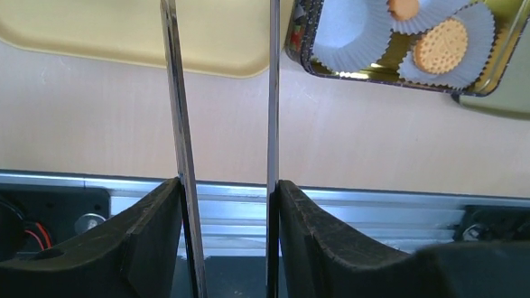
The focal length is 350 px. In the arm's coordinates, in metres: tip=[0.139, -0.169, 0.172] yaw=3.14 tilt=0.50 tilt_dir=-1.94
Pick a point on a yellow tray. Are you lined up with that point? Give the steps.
Yellow tray: at (88, 7)
Going straight down, the gripper lands at: (199, 87)
Offset right in the image ≈ -0.077 m
Offset up in the image ≈ 0.065 m
Image right, in the arm's axes = (cos(yaw), sin(yaw)) = (cos(3.14), sin(3.14)) = (-1.000, 0.002)
Image up, in the arm's axes = (-sin(yaw), cos(yaw)) = (-0.002, -1.000)
Move = offset right × image right + offset up × image up = -0.077 × (-1.000, 0.002) + 0.065 × (-0.002, -1.000) = (0.077, -0.065) m
Target = tip + move = (0.139, -0.169) + (0.077, -0.065) = (0.216, -0.234) m
Distance to move = √(0.077² + (-0.065)²) = 0.101 m
Lined up (within 0.02 m)? 0.101 ≥ 0.02, so no
